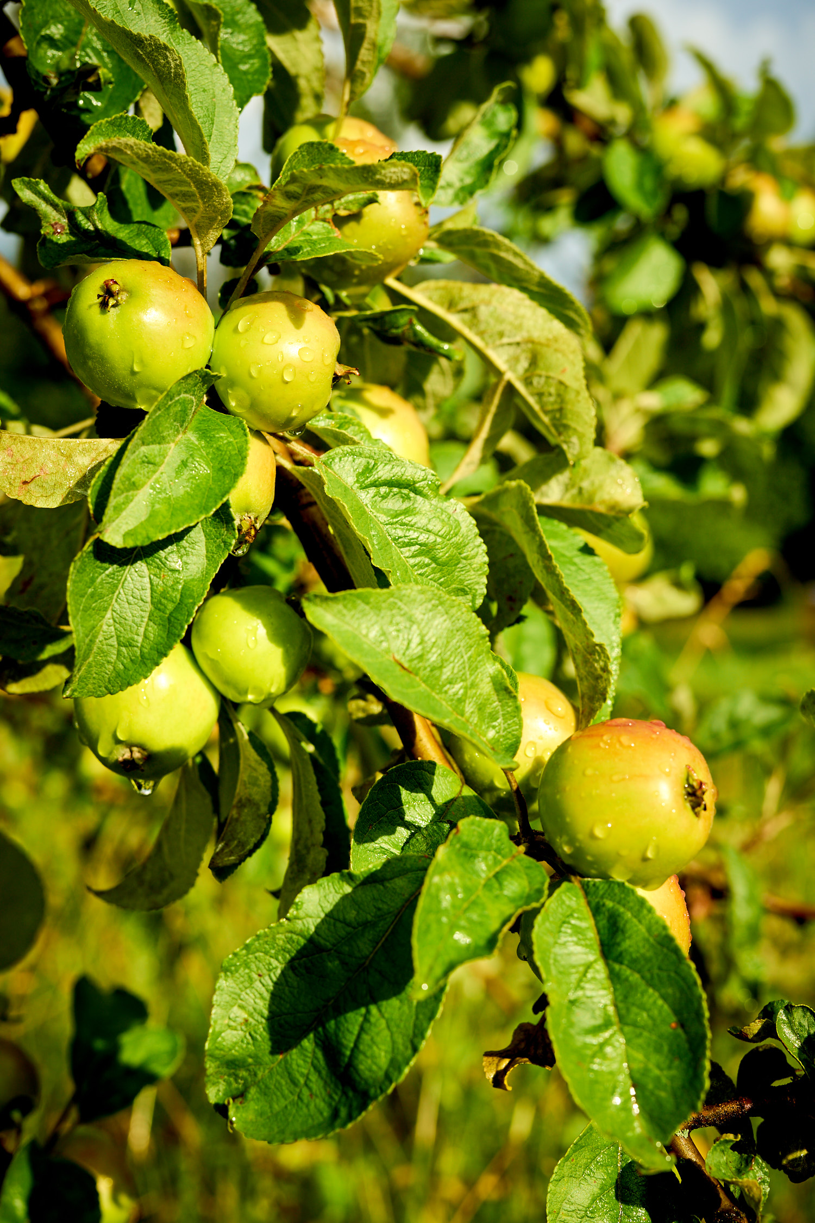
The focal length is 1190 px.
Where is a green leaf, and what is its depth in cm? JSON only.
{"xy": [319, 1009], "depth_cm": 33.2}
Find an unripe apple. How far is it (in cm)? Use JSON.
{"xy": [627, 801], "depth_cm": 33.6}
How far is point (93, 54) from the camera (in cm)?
41.1
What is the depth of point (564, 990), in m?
0.312
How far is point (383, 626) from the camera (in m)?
0.321
